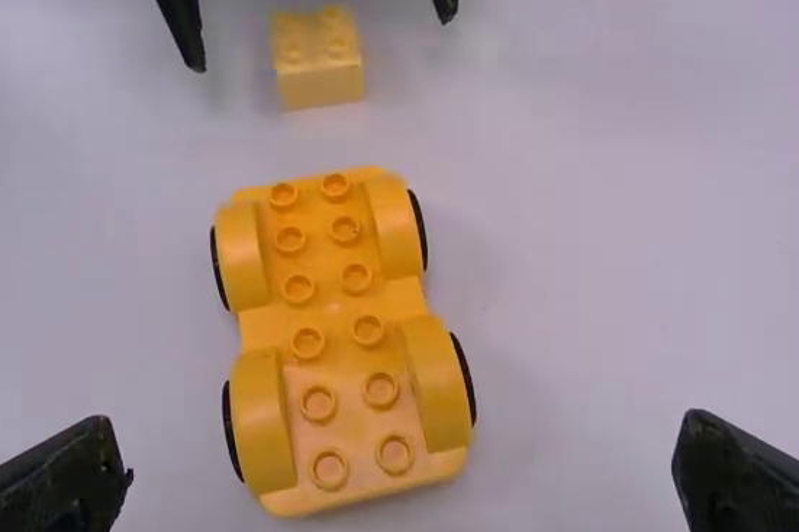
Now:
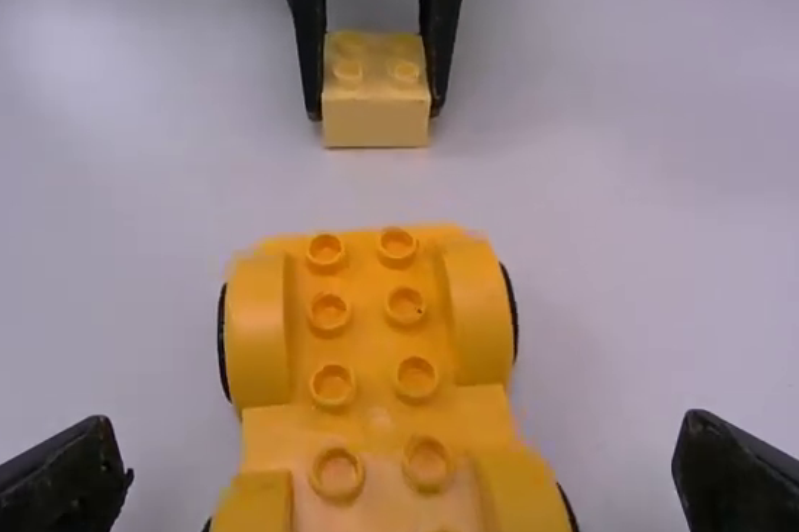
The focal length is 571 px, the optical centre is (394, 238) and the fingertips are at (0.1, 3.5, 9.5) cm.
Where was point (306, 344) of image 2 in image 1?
[276, 262]
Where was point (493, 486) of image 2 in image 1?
[406, 339]
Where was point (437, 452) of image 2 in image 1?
[374, 323]
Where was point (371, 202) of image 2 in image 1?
[319, 151]
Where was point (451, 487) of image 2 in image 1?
[384, 345]
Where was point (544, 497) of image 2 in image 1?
[438, 342]
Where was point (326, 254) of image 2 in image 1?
[284, 197]
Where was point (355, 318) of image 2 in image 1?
[309, 241]
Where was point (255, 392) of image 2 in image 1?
[245, 299]
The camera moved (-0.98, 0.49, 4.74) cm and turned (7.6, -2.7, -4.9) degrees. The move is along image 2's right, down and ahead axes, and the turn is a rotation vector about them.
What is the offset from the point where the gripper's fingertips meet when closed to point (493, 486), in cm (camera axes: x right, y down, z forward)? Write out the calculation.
In image 1: (406, 339)
Lens distortion: small
Without the rotation = (406, 339) rotated by (-7.6, 2.7, 4.9) degrees = (422, 422)
Shift in x = 422 - 493 = -71 px
Pixels from centre = 422 - 394 = 28 px
Depth = (focal length × move right - pixels from centre × move ahead) / shift = (571 × (-0.98) - 28 × 4.74) / (-71) = (-559.58 - 132.72) / (-71) = -692.3 / (-71) = 9.8 cm
Right of the camera = (x - centre x) × depth / focal length = (493 - 394) × 9.8 / 571 = 1.7 cm
Down from the camera = (y - centre y) × depth / focal length = (486 - 238) × 9.8 / 571 = 4.3 cm
Offset = (right, down, depth) - fingertips = (1.7, 4.3, 9.8) - (0.1, 3.5, 9.5) = (1.6, 0.8, 0.3) cm
Between the fingers? yes
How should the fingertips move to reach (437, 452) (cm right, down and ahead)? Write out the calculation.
In image 1: (374, 323)
Lens distortion: small
Without the rotation = (374, 323) rotated by (-7.6, 2.7, 4.9) degrees = (390, 401)
Shift in y = 401 - 452 = -51 px
Pixels from centre = 401 - 238 = 163 px
Depth = (focal length × move down - pixels from centre × move ahead) / shift = (571 × 0.49 - 163 × 4.74) / (-51) = (279.79 - 772.62) / (-51) = -492.83 / (-51) = 9.7 cm
Right of the camera = (x - centre x) × depth / focal length = (437 - 394) × 9.7 / 571 = 0.7 cm
Down from the camera = (y - centre y) × depth / focal length = (452 - 238) × 9.7 / 571 = 3.6 cm
Offset = (right, down, depth) - fingertips = (0.7, 3.6, 9.7) - (0.1, 3.5, 9.5) = (0.6, 0.1, 0.2) cm
Between the fingers? yes
